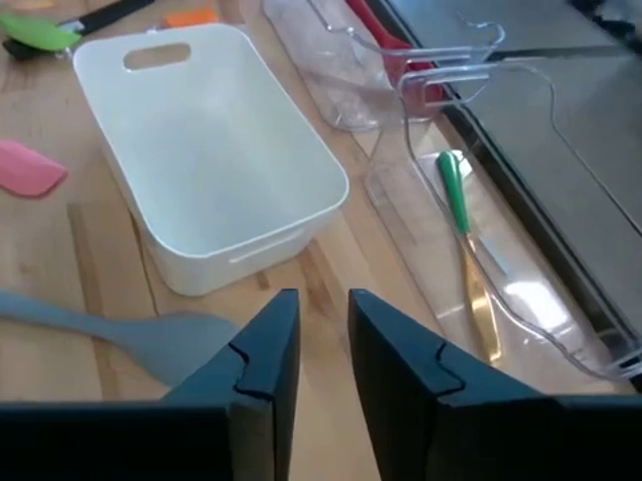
farther one between point x=451, y=219 and point x=329, y=35: Point x=329, y=35
camera-nearest of point x=222, y=94 and point x=407, y=35: Point x=222, y=94
point x=460, y=143 distance to camera: 48.2 centimeters
camera depth of point x=220, y=334: 30.6 centimeters
lens-to-point x=277, y=336 distance: 7.8 centimeters
